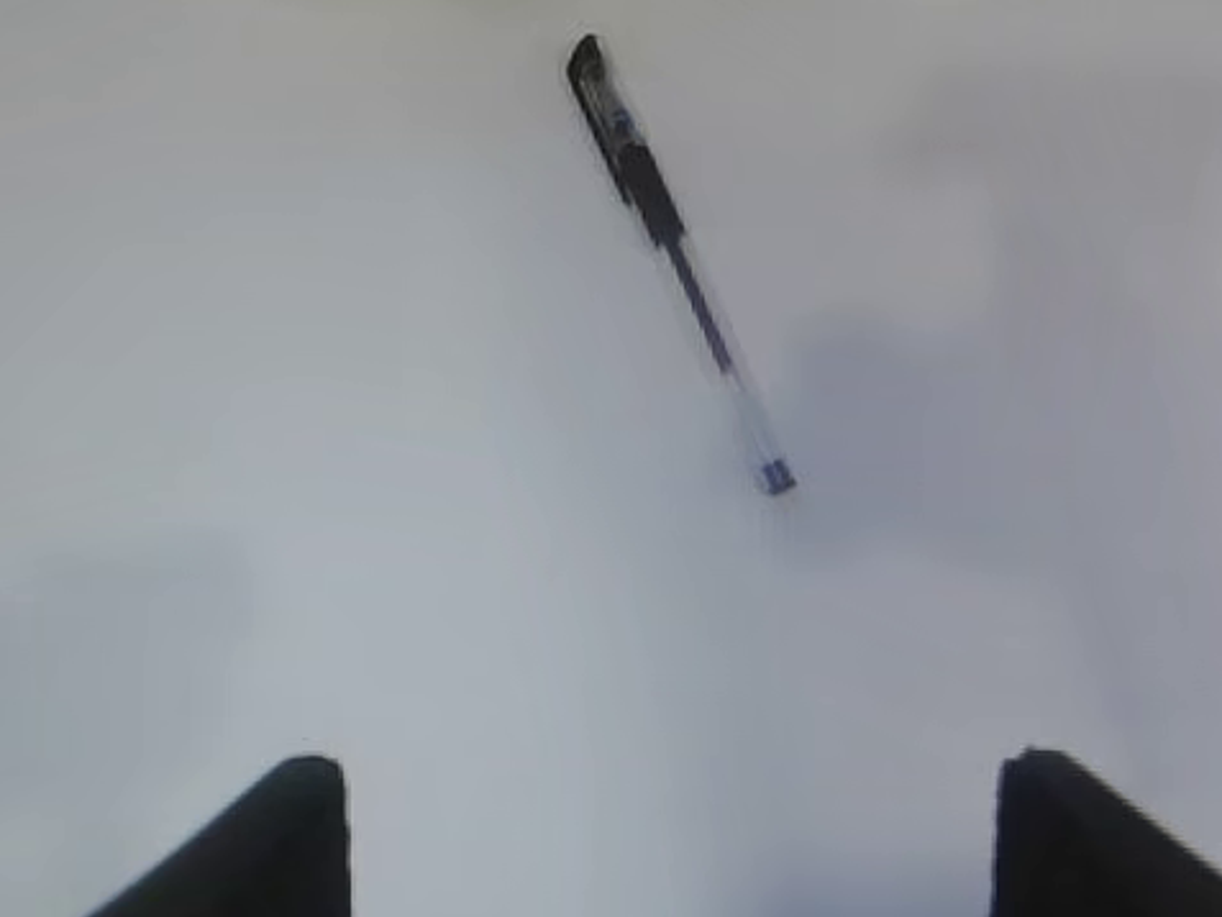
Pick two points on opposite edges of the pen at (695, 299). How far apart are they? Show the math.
Actual size: about 14.9 cm
Opposite edges: (576, 49), (787, 491)
Size in pixels = sqrt((787 - 576)^2 + (491 - 49)^2) = 490 px
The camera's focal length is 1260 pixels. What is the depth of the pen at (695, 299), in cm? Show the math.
Depth = focal length * actual size / size in pixels = 1260 * 14.9 / 490 = 38.3 cm
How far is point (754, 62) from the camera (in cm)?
39.1
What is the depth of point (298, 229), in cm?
37.4
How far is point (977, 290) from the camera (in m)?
0.381
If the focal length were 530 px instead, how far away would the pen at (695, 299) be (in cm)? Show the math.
Depth = focal length * actual size / size in pixels = 530 * 14.9 / 490 = 16.1 cm
